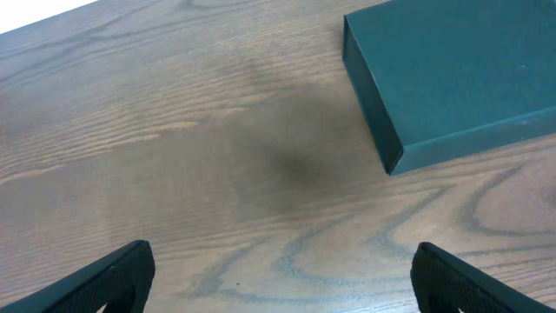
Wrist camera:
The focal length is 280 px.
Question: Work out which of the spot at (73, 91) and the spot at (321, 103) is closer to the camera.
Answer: the spot at (321, 103)

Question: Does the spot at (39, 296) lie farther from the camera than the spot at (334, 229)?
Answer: no

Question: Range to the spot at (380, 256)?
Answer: 12.1 in

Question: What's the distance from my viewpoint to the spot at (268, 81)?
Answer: 16.3 in

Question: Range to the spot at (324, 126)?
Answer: 14.7 in

